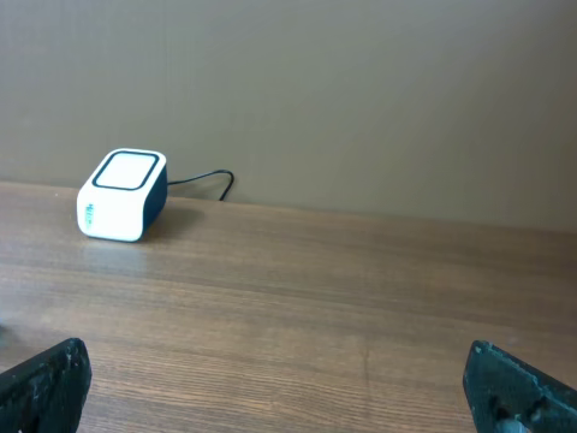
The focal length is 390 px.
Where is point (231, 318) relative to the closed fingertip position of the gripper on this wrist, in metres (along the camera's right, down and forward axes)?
(-0.055, 0.068, 0.297)

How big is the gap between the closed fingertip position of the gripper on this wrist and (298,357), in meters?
0.27

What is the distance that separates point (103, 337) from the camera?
1.154 ft

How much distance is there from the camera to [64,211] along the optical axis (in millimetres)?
569

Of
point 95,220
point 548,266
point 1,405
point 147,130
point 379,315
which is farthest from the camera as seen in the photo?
point 147,130

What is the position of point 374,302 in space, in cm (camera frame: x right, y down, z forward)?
(9.5, 9.5, 43.6)

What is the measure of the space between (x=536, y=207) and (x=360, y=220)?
290mm

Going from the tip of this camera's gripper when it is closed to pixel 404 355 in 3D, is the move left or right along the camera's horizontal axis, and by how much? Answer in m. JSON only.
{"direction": "right", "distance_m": 0.111}

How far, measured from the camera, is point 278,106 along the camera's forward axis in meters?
0.59

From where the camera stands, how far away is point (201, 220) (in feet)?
1.91

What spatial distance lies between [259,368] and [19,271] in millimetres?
301

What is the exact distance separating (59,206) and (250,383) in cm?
44.0

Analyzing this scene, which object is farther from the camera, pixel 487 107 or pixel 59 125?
pixel 59 125

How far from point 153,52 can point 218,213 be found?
25.6 centimetres

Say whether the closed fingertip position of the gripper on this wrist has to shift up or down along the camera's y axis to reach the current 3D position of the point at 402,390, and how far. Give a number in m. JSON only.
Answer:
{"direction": "down", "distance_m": 0.111}

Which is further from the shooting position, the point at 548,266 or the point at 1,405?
the point at 548,266

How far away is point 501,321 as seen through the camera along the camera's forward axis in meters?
0.42

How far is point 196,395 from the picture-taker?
1.002 ft

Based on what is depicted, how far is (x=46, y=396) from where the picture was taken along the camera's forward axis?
0.08 m

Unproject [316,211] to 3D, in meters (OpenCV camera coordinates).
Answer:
(0.046, -0.009, 0.643)

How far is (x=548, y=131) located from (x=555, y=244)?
0.17 meters

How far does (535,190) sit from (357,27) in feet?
1.25

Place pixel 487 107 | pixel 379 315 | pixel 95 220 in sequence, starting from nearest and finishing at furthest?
1. pixel 379 315
2. pixel 95 220
3. pixel 487 107

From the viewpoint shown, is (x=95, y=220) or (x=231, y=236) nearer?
(x=95, y=220)

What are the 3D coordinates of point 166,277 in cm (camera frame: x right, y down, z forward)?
(-14.0, 7.0, 44.4)

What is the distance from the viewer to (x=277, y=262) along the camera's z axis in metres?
0.49

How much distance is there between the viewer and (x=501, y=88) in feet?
1.85
